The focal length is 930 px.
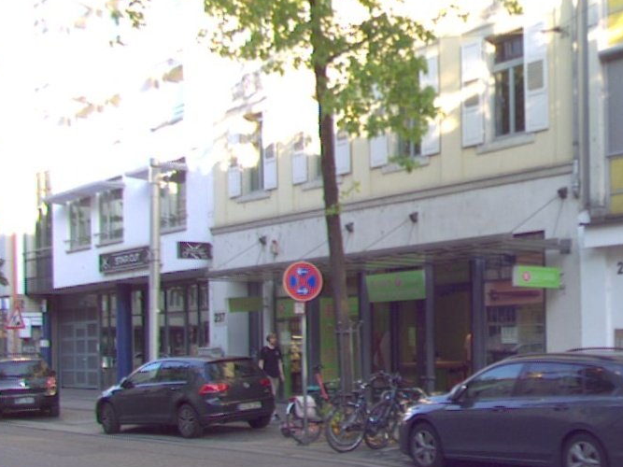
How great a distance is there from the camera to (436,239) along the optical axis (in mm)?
19249

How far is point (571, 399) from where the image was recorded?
9.76m

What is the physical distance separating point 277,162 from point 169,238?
5.87m

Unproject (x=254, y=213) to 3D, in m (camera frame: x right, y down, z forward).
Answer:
(-1.33, -0.46, 25.11)

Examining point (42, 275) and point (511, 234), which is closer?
point (511, 234)

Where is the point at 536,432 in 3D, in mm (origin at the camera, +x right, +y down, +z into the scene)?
(2487, 2152, 10072)

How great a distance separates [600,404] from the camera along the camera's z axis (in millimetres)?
9394

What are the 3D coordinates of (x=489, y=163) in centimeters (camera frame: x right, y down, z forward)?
(349, -136, 1830)

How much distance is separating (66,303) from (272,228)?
16.8 meters

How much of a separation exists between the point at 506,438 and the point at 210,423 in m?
8.13

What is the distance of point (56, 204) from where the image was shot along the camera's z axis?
114 ft

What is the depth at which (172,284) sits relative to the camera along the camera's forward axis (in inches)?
1243

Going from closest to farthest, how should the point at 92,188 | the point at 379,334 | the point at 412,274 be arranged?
1. the point at 412,274
2. the point at 379,334
3. the point at 92,188

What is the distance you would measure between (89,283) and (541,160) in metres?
19.9

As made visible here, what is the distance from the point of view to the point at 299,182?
2347 centimetres

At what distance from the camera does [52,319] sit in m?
39.4

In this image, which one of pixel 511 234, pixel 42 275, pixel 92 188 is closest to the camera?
pixel 511 234

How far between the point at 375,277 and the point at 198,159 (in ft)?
27.1

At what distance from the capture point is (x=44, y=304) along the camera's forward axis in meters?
38.7

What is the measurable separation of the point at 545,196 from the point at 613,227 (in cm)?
189

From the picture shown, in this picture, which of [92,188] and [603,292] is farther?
[92,188]

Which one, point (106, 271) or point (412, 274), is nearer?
point (412, 274)

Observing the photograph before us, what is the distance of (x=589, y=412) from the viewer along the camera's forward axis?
947cm
